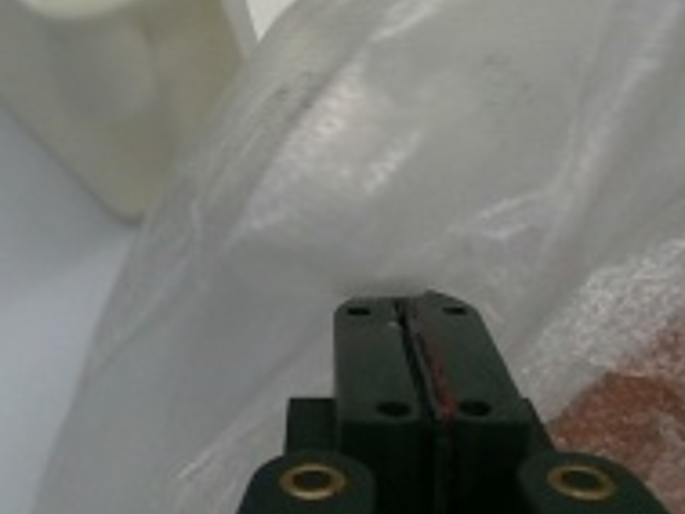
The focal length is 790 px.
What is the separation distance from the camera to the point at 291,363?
0.415 feet

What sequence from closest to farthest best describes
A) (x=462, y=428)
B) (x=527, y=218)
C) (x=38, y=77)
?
(x=462, y=428) < (x=527, y=218) < (x=38, y=77)

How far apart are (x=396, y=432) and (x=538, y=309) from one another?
0.240 feet

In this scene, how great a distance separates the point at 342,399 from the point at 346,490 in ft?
0.044

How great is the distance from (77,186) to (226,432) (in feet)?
0.379

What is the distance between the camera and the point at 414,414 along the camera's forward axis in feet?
0.261

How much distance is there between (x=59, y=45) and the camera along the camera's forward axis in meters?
0.141

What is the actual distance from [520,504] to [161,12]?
0.110 metres

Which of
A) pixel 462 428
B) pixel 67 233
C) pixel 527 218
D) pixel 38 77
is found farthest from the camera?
pixel 67 233

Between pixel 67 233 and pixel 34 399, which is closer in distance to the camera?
pixel 34 399

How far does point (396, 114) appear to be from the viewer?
134mm

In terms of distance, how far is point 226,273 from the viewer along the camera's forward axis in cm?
12.7

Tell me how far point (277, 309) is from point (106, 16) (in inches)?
2.33

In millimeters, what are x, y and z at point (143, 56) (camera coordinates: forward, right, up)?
(148, -37, 37)

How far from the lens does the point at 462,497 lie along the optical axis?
7.7cm

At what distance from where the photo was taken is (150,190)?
0.192 m

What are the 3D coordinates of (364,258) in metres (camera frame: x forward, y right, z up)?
(0.127, 0.003, 0.000)

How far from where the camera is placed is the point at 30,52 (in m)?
0.161

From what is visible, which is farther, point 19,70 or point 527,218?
point 19,70

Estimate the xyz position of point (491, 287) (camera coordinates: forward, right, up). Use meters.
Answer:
(0.138, 0.026, -0.006)

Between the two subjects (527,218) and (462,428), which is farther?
(527,218)

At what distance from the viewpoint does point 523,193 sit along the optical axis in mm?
148

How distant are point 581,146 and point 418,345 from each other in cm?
7.9
